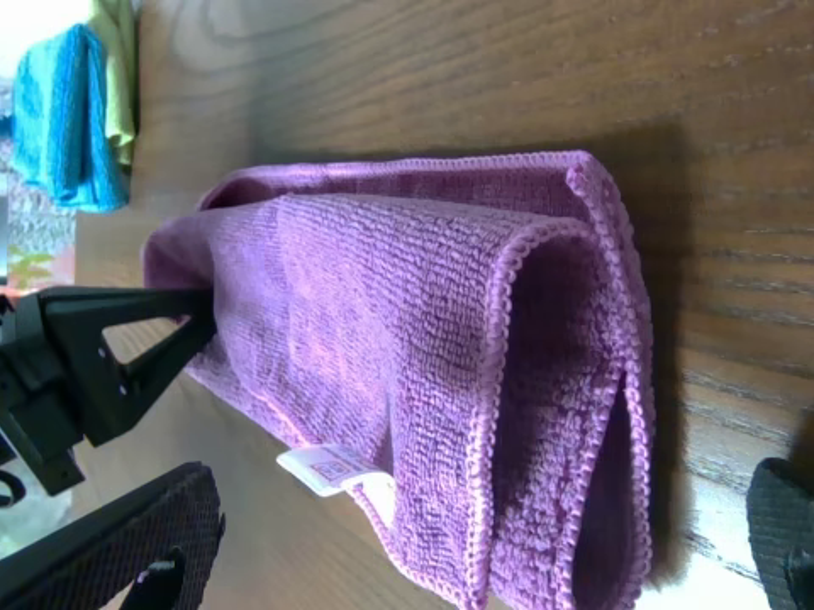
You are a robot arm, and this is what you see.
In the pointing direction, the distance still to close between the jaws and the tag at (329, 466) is 1.5 in.
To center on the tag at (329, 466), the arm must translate left.
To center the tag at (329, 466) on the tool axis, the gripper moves 1.5 in left and 1.0 in down.
